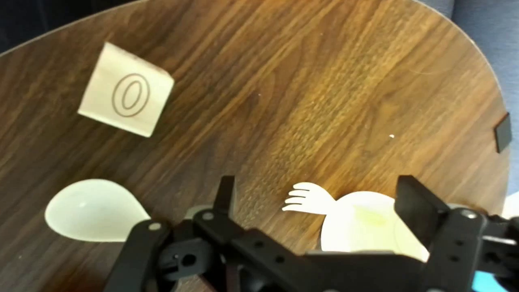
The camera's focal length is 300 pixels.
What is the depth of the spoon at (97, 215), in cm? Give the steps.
Actual size: about 3.7 cm
Edge pixels: (97, 179), (97, 242)
Size in the image = 242 - 179 = 63 px
Depth = focal length * actual size / size in the image = 300 * 3.7 / 63 = 17.6 cm
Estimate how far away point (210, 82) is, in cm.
18.0
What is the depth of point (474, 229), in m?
0.103
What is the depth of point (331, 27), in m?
0.206
